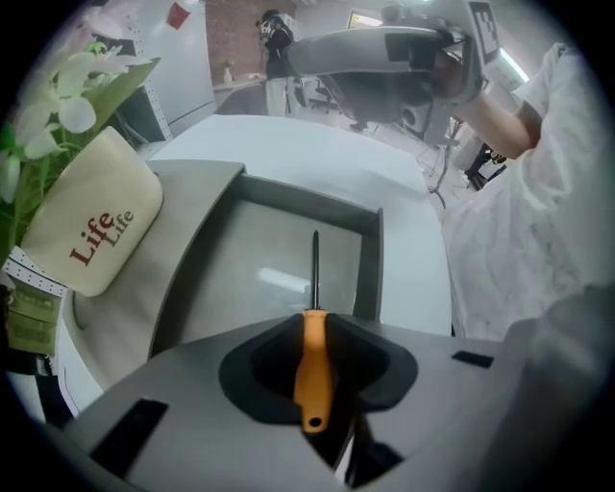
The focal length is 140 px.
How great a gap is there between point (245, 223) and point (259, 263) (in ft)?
0.16

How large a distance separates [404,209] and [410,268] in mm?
95

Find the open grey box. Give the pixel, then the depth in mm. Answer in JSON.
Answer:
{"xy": [287, 197], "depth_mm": 141}

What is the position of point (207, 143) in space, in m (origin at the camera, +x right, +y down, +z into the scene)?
(-0.209, -0.210, 0.224)

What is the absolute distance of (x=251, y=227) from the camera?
0.14 meters

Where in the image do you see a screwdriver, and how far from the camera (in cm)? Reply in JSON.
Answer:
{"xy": [310, 370], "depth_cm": 7.8}

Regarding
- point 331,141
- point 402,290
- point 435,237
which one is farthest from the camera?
point 331,141

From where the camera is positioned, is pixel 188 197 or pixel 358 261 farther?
pixel 358 261

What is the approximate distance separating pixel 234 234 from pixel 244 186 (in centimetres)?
5.2

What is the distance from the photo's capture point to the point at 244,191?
14.5 centimetres

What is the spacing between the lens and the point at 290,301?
11.6cm

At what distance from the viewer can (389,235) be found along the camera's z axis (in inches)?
6.59

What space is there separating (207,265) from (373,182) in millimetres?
251

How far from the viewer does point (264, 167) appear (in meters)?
0.20

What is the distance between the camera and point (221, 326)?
99 millimetres

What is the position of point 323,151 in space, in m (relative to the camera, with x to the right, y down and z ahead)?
(0.026, -0.172, 0.236)

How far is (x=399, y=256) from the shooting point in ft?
0.51

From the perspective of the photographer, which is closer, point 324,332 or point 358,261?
point 324,332

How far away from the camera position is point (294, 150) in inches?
8.92
